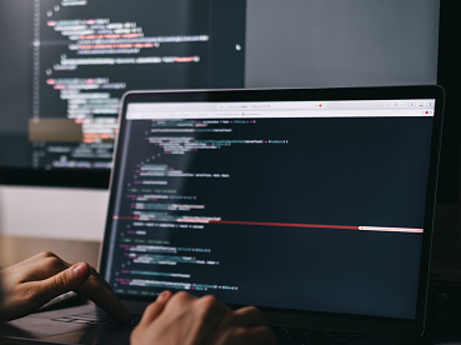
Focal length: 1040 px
depth to the laptop keyboard near [279, 330]:
37.3 inches
depth to the laptop:
40.9 inches
depth to the point at [188, 103]:
43.5 inches
